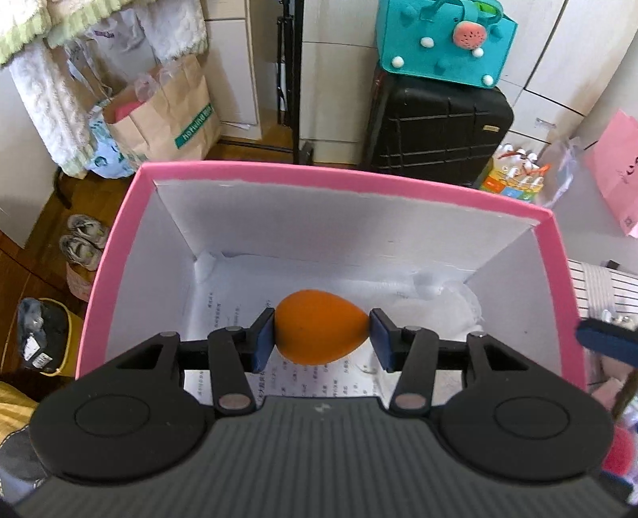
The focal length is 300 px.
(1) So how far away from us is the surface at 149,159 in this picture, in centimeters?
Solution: 68.9 cm
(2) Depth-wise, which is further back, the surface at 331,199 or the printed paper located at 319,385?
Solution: the printed paper located at 319,385
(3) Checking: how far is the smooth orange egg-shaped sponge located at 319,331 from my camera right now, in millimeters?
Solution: 134 mm
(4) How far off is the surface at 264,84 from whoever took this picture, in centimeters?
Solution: 93.9 cm
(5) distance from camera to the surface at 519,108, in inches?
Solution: 29.0 in
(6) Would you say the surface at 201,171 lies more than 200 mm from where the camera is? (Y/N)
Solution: N
